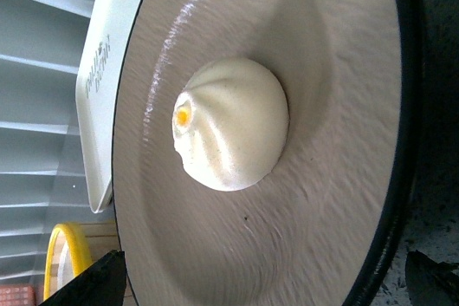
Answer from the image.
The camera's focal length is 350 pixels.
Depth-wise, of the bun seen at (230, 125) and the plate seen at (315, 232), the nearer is the plate.
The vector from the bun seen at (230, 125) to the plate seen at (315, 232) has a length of 0.051 metres.
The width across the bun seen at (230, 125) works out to 0.049 metres.
